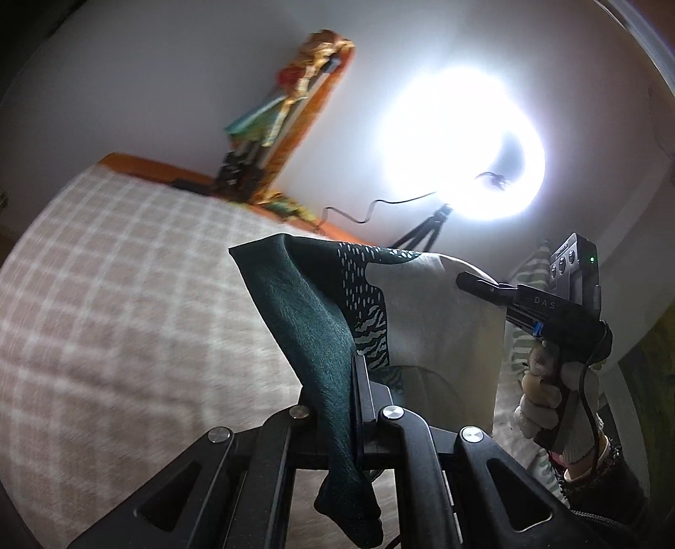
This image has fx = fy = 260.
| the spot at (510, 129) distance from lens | 0.410 m |
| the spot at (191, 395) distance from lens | 0.187 m |
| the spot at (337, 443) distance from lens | 0.072 m |
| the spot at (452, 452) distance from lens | 0.062 m |
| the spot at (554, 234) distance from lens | 0.783 m |
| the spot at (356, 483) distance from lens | 0.070 m |
